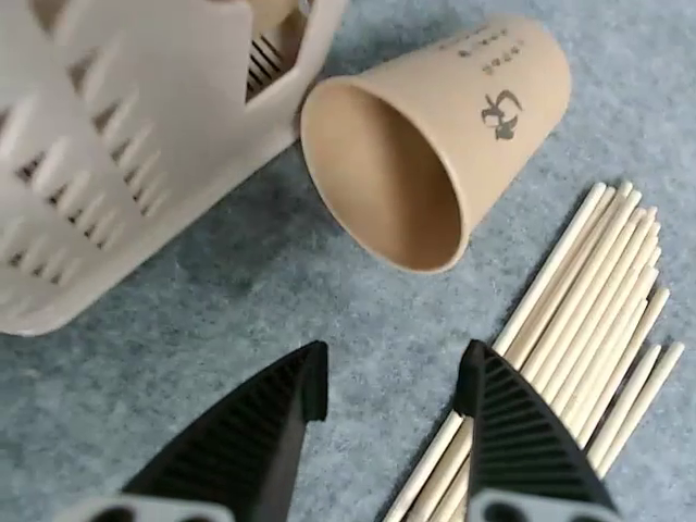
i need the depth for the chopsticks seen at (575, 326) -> roughly 22.4 centimetres
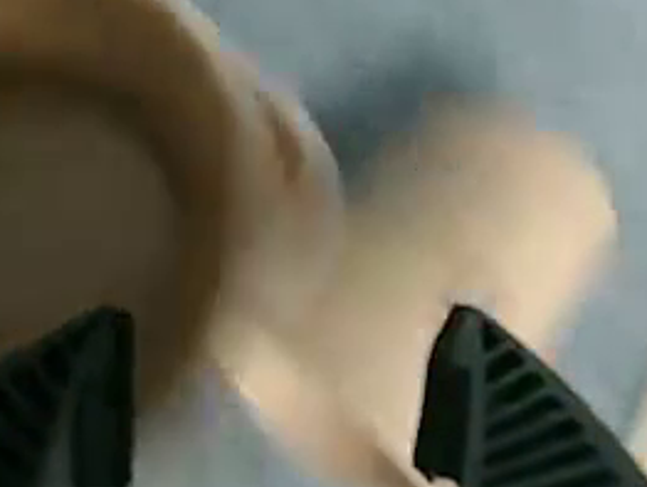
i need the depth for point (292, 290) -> roughly 26.3 centimetres
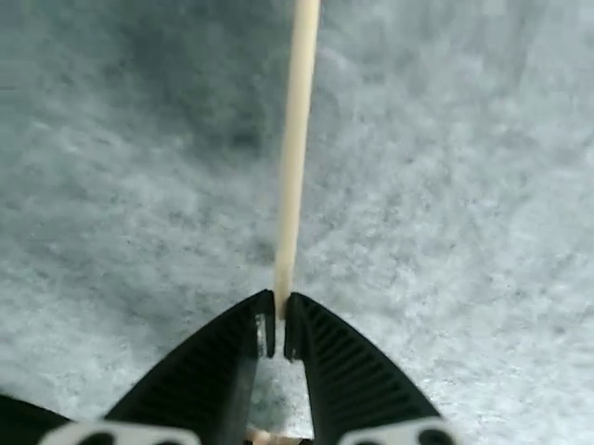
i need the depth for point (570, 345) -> roughly 18.3 centimetres
